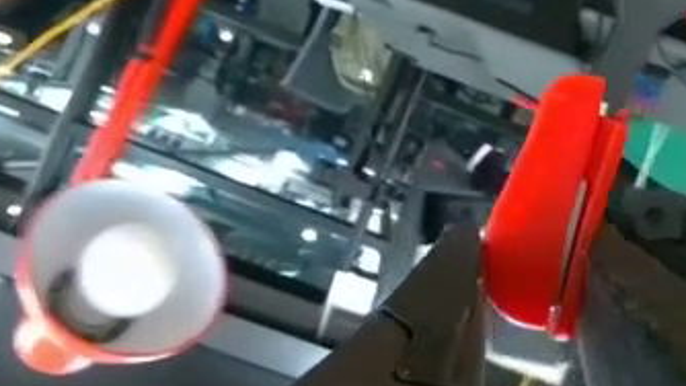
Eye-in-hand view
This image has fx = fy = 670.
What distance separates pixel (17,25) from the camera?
roughly 3459 millimeters
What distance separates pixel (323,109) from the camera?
roughly 3701 millimeters
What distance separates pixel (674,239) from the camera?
roughly 221 millimeters
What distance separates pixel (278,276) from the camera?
roughly 3734 millimeters
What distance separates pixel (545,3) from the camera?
roughly 1049 millimeters
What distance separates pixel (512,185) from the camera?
roughly 97 millimeters
